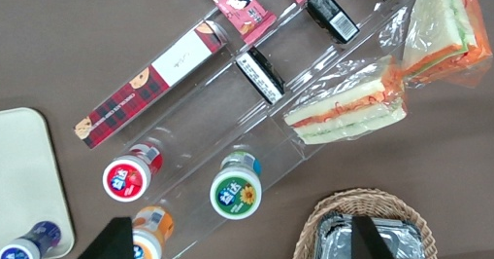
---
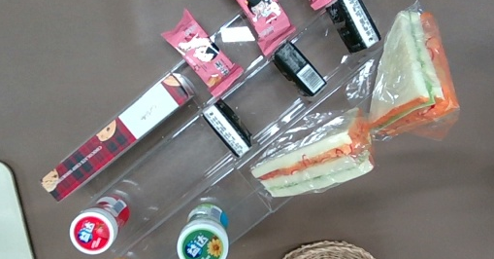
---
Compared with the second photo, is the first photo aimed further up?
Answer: no
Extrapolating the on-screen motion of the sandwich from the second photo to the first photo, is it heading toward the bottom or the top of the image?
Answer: the top
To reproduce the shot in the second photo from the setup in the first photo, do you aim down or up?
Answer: up
